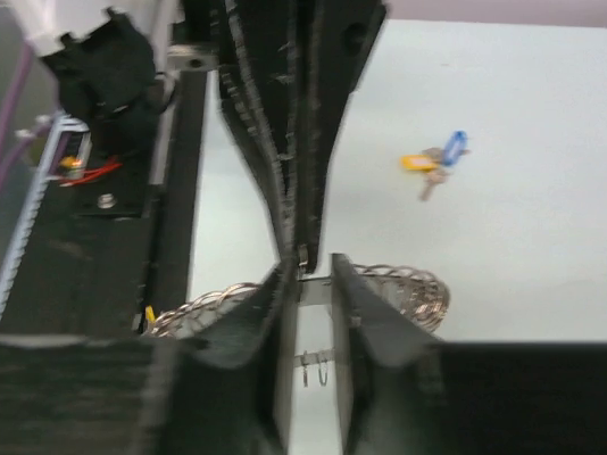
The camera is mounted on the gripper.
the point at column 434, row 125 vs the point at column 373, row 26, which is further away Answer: the point at column 434, row 125
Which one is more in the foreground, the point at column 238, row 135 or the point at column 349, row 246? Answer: the point at column 238, row 135
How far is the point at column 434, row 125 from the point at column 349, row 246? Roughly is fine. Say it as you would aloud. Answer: twenty-two centimetres
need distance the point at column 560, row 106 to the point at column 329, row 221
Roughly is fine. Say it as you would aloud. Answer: thirty-eight centimetres
